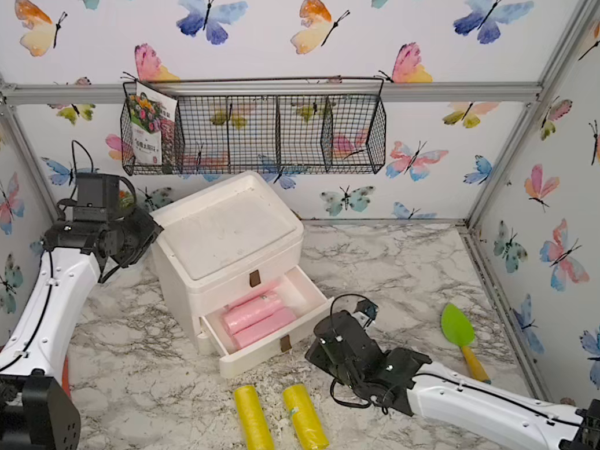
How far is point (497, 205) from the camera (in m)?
1.19
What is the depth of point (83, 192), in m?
0.63
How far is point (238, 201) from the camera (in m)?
0.94
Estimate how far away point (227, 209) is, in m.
0.94
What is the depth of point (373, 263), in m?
1.14
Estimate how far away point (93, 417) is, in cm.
88.8
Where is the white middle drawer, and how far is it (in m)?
(244, 330), 0.880 m
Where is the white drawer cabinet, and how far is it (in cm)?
(228, 253), 85.0 cm
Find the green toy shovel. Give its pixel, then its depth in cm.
(456, 326), 101.6 cm
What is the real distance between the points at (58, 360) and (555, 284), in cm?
99.8
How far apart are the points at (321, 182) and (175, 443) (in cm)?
74.1
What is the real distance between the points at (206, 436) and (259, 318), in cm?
25.3
